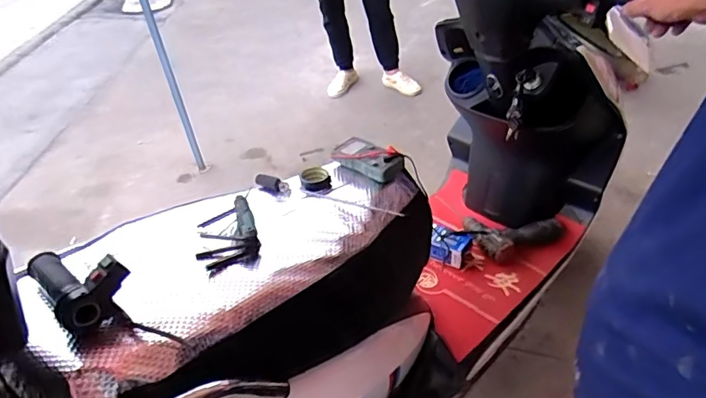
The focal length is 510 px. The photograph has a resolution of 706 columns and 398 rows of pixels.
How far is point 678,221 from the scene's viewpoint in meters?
0.267

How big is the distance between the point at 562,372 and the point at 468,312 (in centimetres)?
39.0

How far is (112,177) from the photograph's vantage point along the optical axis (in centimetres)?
214.7

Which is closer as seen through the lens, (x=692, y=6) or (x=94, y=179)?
(x=692, y=6)

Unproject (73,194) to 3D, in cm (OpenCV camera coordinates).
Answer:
(-112.0, -2.0, 203.2)

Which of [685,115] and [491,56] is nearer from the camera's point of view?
[491,56]

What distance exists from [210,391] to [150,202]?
1716mm

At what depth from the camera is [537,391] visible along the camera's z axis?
48.85 inches

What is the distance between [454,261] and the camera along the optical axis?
115.6 centimetres

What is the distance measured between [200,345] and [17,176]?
1.987 m

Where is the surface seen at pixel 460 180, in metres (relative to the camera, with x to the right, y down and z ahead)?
(0.289, -0.049, 1.363)

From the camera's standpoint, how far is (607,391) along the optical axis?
12.44 inches

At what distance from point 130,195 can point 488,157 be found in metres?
1.513

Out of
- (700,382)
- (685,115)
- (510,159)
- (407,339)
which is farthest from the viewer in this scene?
(685,115)

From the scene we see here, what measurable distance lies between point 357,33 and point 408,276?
1.790 m

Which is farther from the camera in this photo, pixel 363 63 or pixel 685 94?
pixel 363 63

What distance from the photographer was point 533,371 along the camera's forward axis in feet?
4.156

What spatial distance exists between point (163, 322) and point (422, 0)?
2.289m

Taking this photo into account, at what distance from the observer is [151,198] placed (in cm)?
207.9

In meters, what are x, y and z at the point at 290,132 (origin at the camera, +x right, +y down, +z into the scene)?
(-0.284, -0.305, 2.323)

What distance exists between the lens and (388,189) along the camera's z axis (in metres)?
0.813

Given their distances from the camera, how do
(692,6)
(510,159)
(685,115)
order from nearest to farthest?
(692,6), (510,159), (685,115)

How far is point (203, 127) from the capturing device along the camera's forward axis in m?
2.271
